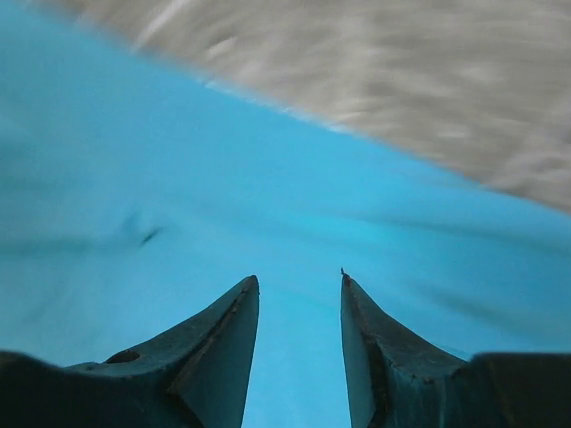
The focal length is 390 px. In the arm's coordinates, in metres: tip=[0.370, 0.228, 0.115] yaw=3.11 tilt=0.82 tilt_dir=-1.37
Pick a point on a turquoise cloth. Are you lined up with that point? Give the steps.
Turquoise cloth: at (111, 150)
Going straight down, the gripper lands at: (343, 254)
Offset right in the picture ~ -0.164 m
Offset up in the picture ~ 0.070 m
Picture right, in the arm's axes = (cos(yaw), sin(yaw)) = (cos(3.11), sin(3.11)) = (-1.000, 0.032)
Picture up, in the arm's axes = (-sin(yaw), cos(yaw)) = (-0.032, -1.000)
Move = offset right * picture right + offset up * picture up = -0.164 * (-1.000, 0.032) + 0.070 * (-0.032, -1.000) = (0.162, -0.075) m
Target = tip + move = (0.370, 0.228) + (0.162, -0.075) = (0.532, 0.153) m
Length of the move = sqrt(0.162**2 + (-0.075)**2) = 0.179 m
Lined up (within 0.02 m)? 0.179 >= 0.02, so no
